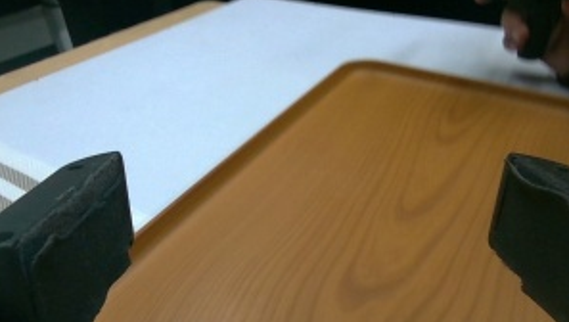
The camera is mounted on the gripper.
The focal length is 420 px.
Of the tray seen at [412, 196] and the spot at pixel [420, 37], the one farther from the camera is the spot at pixel [420, 37].
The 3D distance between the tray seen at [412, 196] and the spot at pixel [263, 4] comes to 49.7 centimetres.
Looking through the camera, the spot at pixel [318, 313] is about 20.0 centimetres away.
